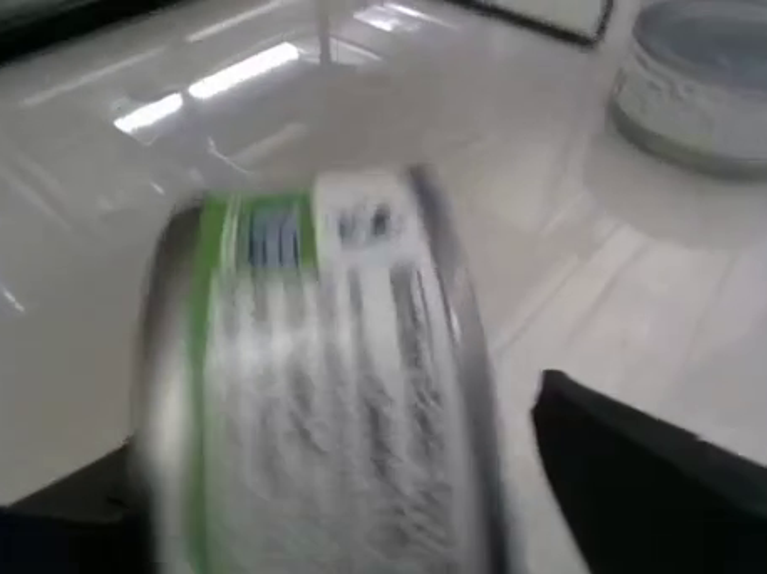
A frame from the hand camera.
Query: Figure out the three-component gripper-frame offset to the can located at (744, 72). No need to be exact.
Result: right 13 centimetres / up 7 centimetres / forward 11 centimetres
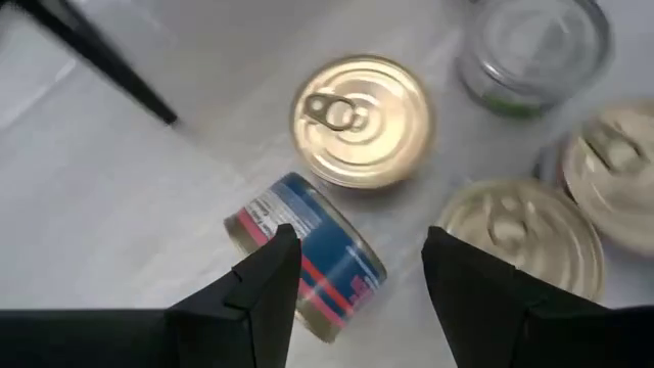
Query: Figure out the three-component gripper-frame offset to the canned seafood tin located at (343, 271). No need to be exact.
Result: left 0 centimetres / down 3 centimetres / forward 3 centimetres
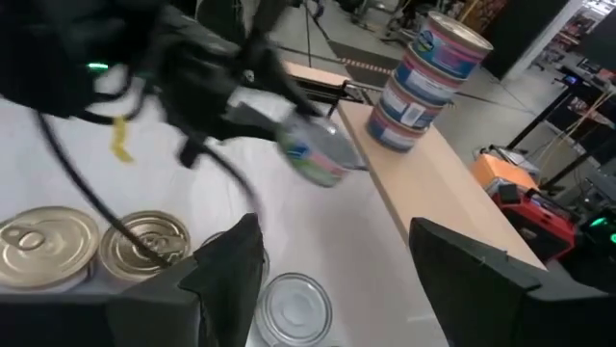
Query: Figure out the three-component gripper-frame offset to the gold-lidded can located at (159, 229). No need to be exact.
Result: left 18 centimetres / down 12 centimetres / forward 21 centimetres
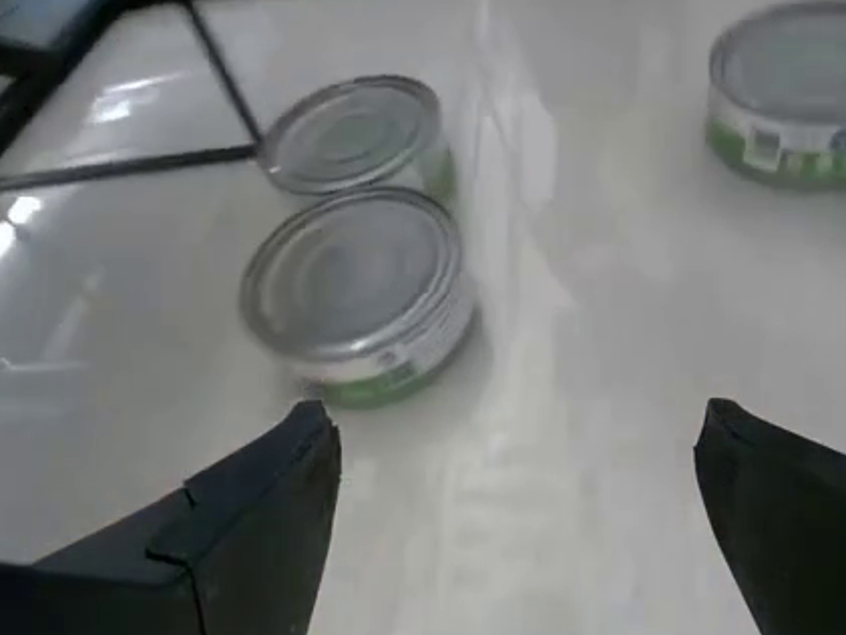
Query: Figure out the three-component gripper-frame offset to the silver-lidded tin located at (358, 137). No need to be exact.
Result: left 6 centimetres / up 3 centimetres / forward 21 centimetres
